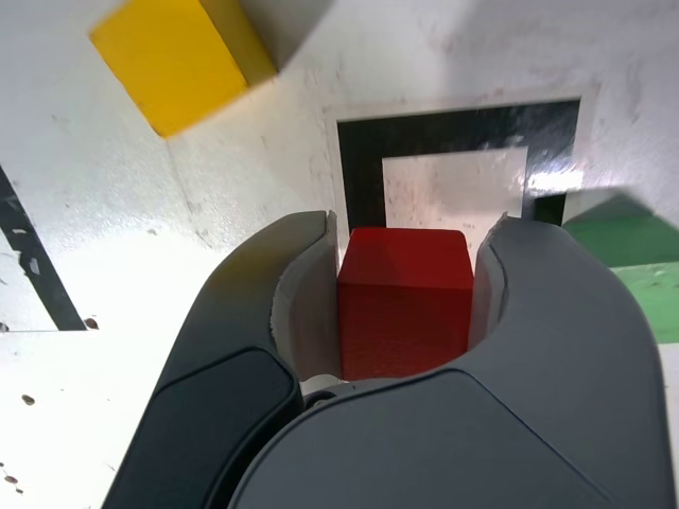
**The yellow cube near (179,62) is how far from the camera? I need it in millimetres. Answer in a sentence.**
From the viewpoint of this photo, the yellow cube near (179,62) is 133 millimeters away.

